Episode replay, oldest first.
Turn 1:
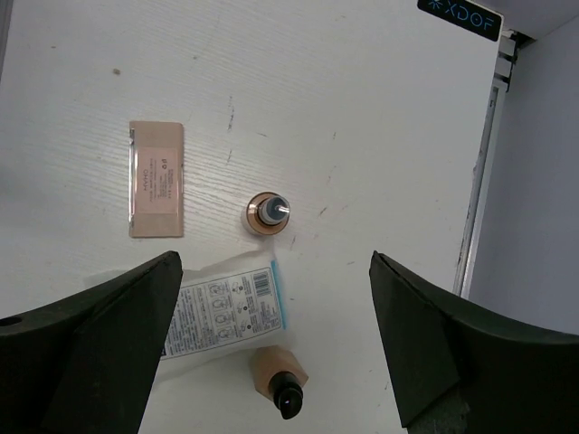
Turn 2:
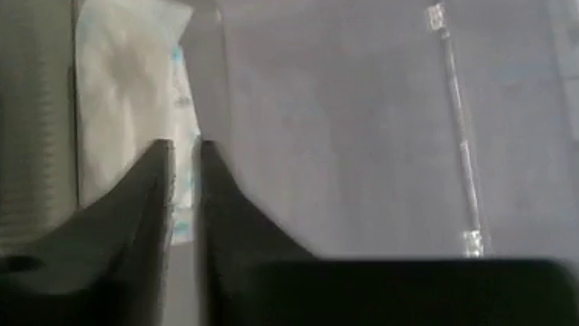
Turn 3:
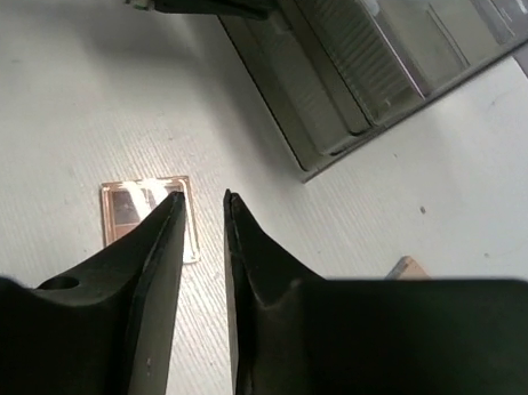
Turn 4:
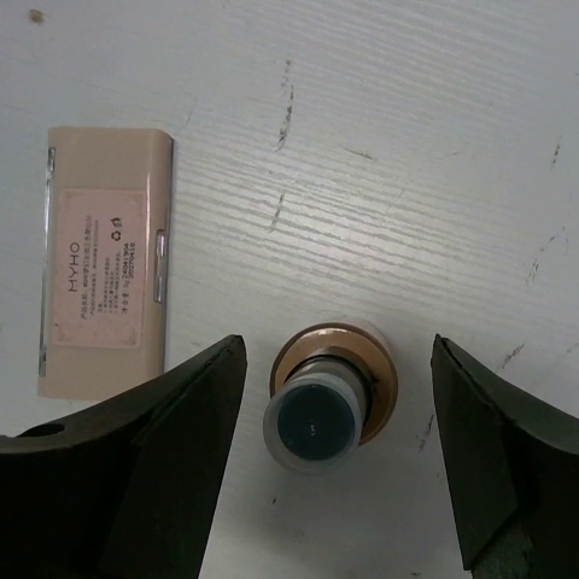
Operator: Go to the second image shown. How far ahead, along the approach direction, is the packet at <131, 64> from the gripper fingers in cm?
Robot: I'd say 11.4 centimetres.
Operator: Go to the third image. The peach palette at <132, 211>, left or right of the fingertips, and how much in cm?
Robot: 6.4 centimetres left.
